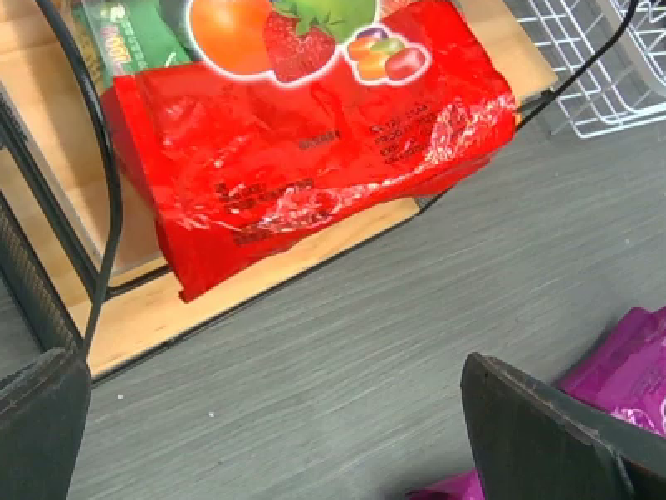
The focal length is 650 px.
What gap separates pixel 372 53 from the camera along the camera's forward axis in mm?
241

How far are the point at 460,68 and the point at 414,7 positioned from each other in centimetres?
3.0

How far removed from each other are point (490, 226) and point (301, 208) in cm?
37.3

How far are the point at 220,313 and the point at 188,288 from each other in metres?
0.20

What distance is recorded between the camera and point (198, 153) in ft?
0.67

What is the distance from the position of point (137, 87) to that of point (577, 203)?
500 mm

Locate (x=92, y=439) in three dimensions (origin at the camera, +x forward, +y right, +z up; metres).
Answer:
(0.353, -0.136, -0.107)

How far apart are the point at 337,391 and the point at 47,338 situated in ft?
0.62

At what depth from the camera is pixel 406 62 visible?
0.24 meters

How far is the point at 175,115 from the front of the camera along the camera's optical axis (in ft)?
0.67

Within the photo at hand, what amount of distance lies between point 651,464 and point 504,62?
32.2 centimetres

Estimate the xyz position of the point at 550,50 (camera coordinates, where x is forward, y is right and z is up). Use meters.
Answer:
(0.686, 0.219, 0.201)

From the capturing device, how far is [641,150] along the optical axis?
0.69 metres

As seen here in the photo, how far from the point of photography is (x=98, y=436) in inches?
13.99

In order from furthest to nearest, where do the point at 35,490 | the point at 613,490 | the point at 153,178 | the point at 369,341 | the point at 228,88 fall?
the point at 369,341 > the point at 228,88 > the point at 153,178 > the point at 35,490 > the point at 613,490

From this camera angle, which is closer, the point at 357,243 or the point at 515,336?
the point at 357,243

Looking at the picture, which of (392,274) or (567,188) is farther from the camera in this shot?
(567,188)

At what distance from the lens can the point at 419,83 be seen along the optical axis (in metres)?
0.24

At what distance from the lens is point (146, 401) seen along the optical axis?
0.38 metres

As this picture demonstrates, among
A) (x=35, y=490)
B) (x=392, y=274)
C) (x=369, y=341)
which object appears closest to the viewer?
(x=35, y=490)

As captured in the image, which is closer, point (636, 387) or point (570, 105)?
point (636, 387)

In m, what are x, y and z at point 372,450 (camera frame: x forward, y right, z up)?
(0.425, 0.026, -0.132)

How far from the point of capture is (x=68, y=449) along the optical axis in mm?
131
